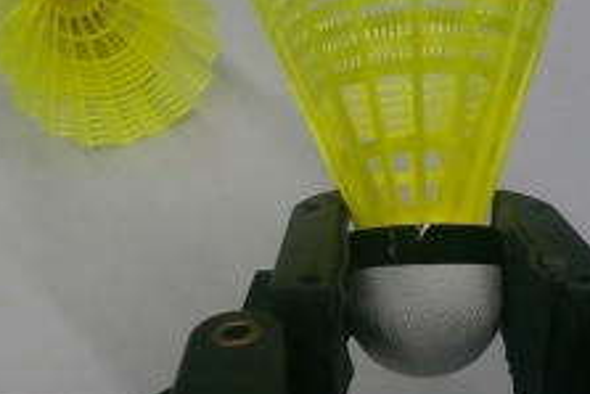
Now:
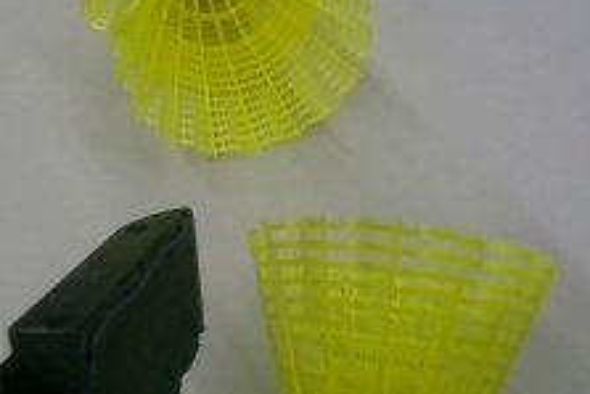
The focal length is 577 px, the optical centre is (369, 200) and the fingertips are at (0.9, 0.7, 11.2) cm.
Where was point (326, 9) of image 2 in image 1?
[180, 24]
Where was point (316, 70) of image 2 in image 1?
[177, 74]
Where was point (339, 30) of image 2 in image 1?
[192, 40]
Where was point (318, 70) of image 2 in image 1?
[179, 74]
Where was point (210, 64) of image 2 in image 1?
[84, 75]
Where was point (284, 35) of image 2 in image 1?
[148, 49]
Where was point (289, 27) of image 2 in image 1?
[151, 42]
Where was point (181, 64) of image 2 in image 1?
[57, 73]
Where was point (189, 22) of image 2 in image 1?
[63, 42]
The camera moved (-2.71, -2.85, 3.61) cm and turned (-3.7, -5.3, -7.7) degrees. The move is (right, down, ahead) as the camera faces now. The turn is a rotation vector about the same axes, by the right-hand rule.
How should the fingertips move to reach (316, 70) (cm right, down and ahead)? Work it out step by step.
Same point in image 1: (177, 74)
Lens distortion: small
Corrected for the turn = (177, 74) rotated by (3.7, 5.3, 7.7) degrees = (252, 17)
Parallax in x = 252 - 316 = -64 px
Pixels from centre = 252 - 369 = -117 px
Depth = (focal length * move right - pixels from centre * move ahead) / parallax = (577 * (-2.71) - (-117) * 3.61) / (-64) = (-1563.67 - (-422.37)) / (-64) = -1141.3 / (-64) = 17.8 cm
Right of the camera = (x - centre x) * depth / focal length = (316 - 369) * 17.8 / 577 = -1.6 cm
Down from the camera = (y - centre y) * depth / focal length = (70 - 200) * 17.8 / 577 = -4.0 cm
From the fingertips = (right, down, depth) - fingertips = (-1.6, -4.0, 17.8) - (0.9, 0.7, 11.2) = (-2.5, -4.7, 6.6) cm
Between the fingers? no
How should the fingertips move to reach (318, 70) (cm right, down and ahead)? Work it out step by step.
Same point in image 1: (179, 74)
Lens distortion: small
Corrected for the turn = (179, 74) rotated by (3.7, 5.3, 7.7) degrees = (254, 17)
Parallax in x = 254 - 318 = -64 px
Pixels from centre = 254 - 369 = -115 px
Depth = (focal length * move right - pixels from centre * move ahead) / parallax = (577 * (-2.71) - (-115) * 3.61) / (-64) = (-1563.67 - (-415.15)) / (-64) = -1148.52 / (-64) = 17.9 cm
Right of the camera = (x - centre x) * depth / focal length = (318 - 369) * 17.9 / 577 = -1.6 cm
Down from the camera = (y - centre y) * depth / focal length = (70 - 200) * 17.9 / 577 = -4.0 cm
From the fingertips = (right, down, depth) - fingertips = (-1.6, -4.0, 17.9) - (0.9, 0.7, 11.2) = (-2.5, -4.7, 6.7) cm
Between the fingers? no
